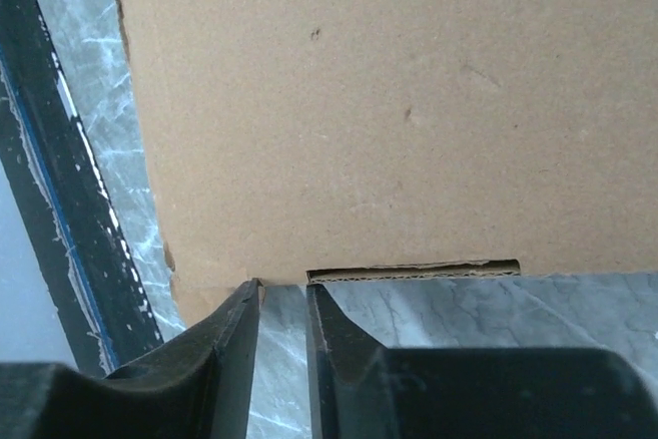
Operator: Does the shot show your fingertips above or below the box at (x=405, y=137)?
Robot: below
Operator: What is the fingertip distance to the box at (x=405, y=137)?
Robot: 6.8 centimetres
